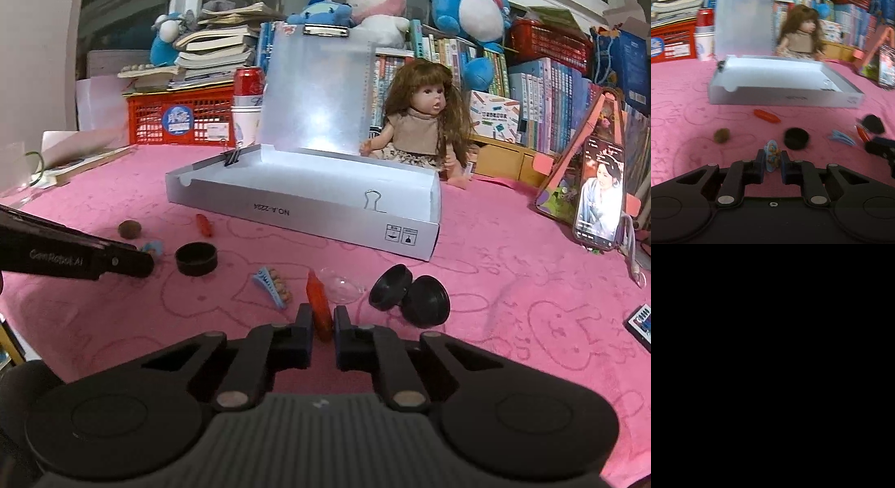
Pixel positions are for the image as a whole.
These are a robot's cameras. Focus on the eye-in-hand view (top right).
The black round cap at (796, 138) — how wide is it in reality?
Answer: 3.3 centimetres.
